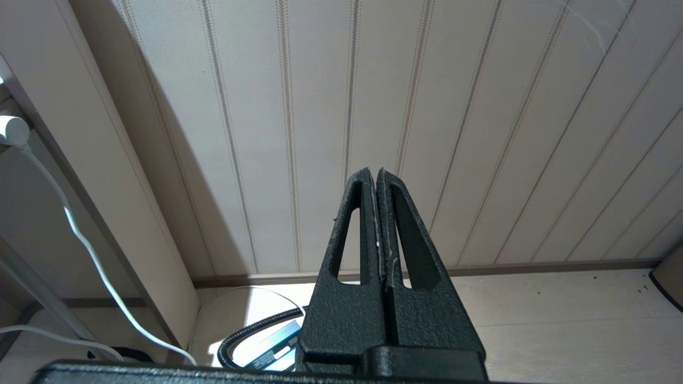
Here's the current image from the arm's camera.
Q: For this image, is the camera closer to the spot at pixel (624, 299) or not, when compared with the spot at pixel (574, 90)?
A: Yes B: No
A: B
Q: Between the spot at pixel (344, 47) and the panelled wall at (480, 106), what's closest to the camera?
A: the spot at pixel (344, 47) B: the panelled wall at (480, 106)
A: A
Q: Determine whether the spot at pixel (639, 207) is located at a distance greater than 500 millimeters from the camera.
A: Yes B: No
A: A
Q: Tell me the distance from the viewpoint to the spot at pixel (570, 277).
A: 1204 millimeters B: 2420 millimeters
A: A
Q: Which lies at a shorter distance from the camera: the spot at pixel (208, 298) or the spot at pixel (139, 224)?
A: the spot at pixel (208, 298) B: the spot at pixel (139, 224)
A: B
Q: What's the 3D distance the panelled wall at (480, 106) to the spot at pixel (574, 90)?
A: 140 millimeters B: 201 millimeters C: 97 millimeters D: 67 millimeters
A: B
